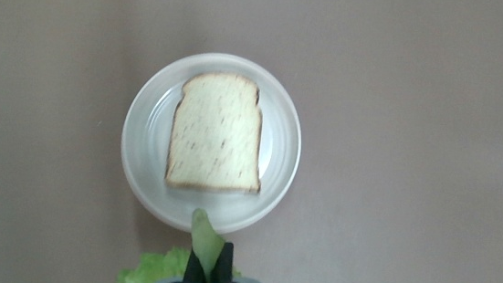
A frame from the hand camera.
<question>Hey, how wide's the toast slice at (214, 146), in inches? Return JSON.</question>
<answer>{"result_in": 4.0}</answer>
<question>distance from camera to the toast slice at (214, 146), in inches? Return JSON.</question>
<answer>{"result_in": 15.7}</answer>
